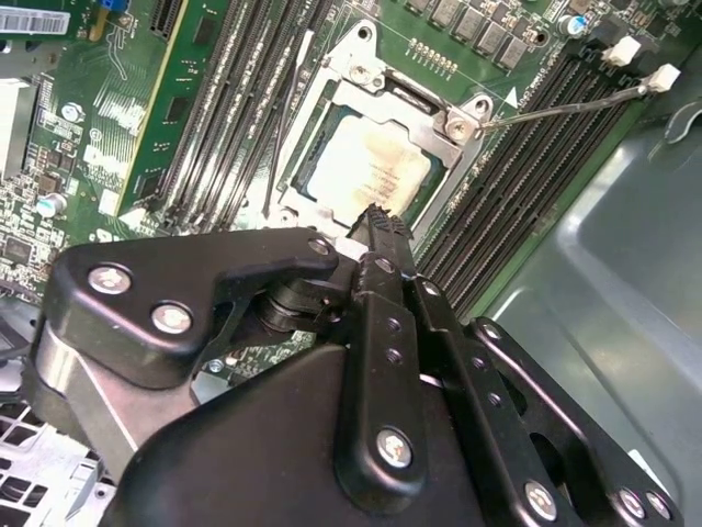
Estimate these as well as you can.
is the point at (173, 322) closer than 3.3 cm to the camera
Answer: no
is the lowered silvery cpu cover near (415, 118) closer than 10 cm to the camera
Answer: no
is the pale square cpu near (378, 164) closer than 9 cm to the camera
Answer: no
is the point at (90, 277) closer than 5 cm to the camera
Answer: no
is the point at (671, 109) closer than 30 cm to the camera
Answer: yes
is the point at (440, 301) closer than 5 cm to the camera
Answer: no
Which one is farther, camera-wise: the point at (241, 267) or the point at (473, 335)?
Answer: the point at (473, 335)
